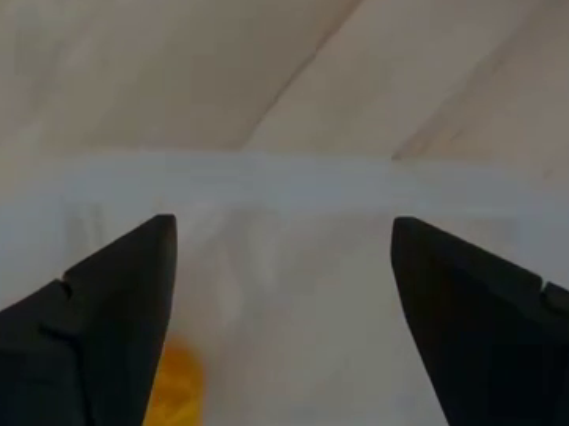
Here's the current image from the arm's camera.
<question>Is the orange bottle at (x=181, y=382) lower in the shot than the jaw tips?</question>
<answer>Yes.</answer>
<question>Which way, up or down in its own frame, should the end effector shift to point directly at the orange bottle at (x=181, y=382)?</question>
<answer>Down.</answer>
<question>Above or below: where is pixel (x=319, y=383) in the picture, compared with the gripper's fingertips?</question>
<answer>Below.</answer>
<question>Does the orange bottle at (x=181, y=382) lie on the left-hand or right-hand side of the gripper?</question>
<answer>Left.</answer>
